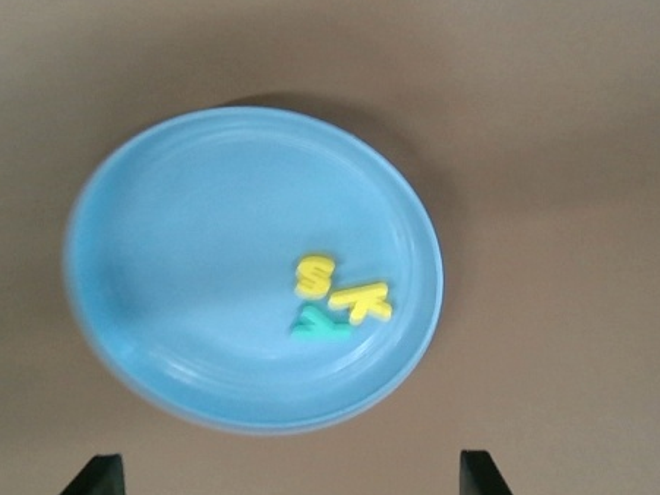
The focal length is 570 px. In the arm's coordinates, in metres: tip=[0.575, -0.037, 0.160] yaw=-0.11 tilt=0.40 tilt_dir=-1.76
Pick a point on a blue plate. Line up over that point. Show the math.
Blue plate: pixel (198, 220)
Where the gripper would land: (319, 227)
Error right in the image ≈ -0.065 m
Error up in the image ≈ 0.004 m
Image right, in the arm's axes = (cos(yaw), sin(yaw)) = (cos(-0.11), sin(-0.11)) = (0.994, -0.110)
Image up, in the arm's axes = (-sin(yaw), cos(yaw)) = (0.110, 0.994)
Move = error right × image right + error up × image up = -0.065 × (0.994, -0.110) + 0.004 × (0.110, 0.994) = (-0.064, 0.011) m
Goal = tip + move = (0.575, -0.037) + (-0.064, 0.011) = (0.511, -0.026) m
Length of the move = √((-0.064)² + 0.011²) = 0.065 m
Lined up before moving (within 0.02 m)? 0.065 ≥ 0.02, so no
